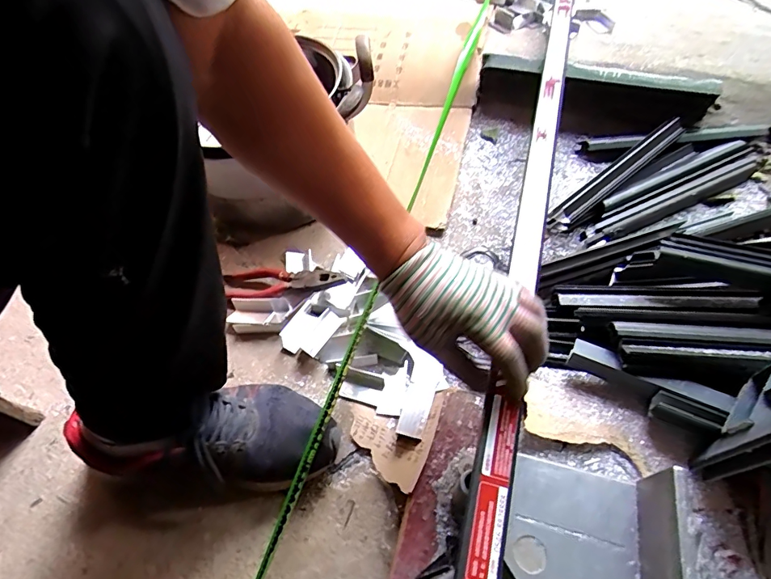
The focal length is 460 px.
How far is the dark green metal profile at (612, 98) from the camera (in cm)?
78.4
